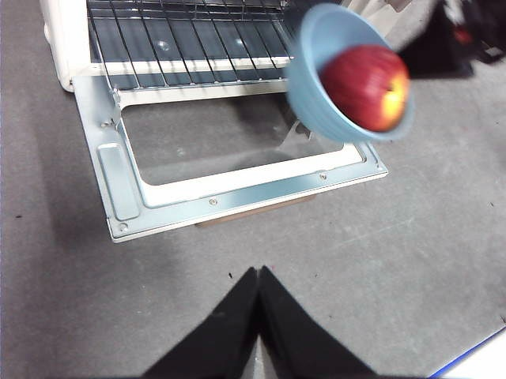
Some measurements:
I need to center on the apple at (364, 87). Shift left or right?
right

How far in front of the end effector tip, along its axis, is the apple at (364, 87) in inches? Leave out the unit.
7.3

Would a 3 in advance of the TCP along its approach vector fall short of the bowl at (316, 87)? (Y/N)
Y

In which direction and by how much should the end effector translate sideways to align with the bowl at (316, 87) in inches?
right 1.6

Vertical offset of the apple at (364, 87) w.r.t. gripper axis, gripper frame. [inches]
up 1.9

